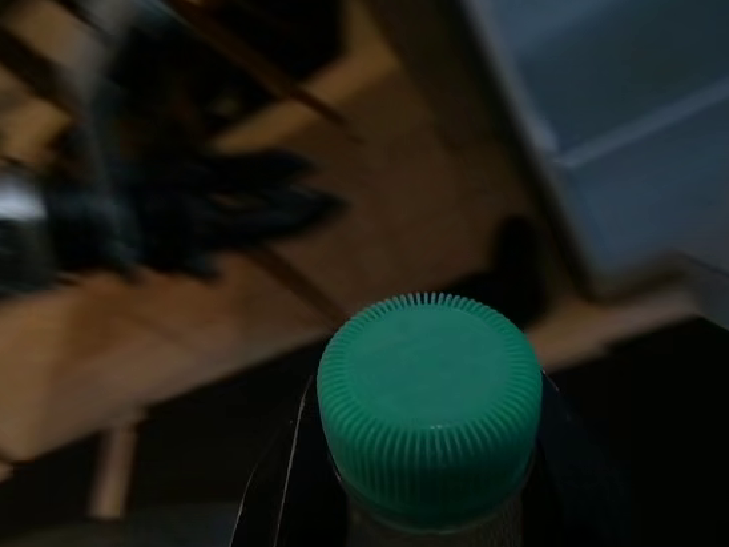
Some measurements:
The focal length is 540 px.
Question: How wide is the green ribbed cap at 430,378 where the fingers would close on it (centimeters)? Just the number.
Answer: 2.7

